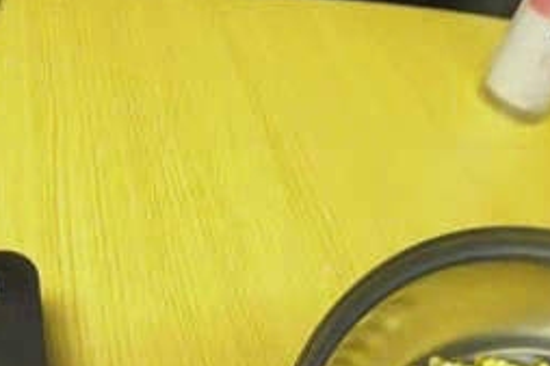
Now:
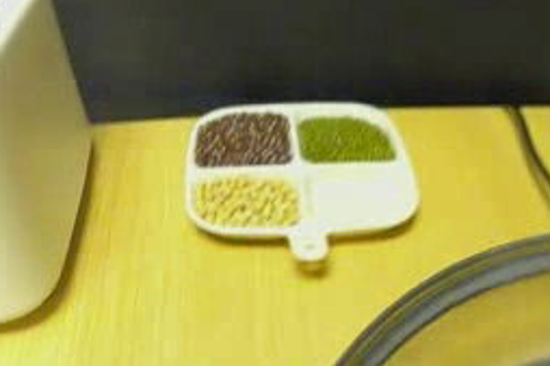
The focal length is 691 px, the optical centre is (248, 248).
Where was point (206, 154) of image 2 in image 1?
out of view
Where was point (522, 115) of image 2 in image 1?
out of view
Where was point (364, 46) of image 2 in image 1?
out of view
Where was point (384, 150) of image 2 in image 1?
out of view
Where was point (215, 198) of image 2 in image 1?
out of view
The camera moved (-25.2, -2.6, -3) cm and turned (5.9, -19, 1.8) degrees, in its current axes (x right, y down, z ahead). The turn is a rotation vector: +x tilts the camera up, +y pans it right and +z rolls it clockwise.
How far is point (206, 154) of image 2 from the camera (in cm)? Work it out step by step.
In image 1: out of view, so can't triangulate
Depth ≈ 47.9 cm
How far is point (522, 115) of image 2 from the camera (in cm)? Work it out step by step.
In image 1: out of view, so can't triangulate
Depth ≈ 53.7 cm
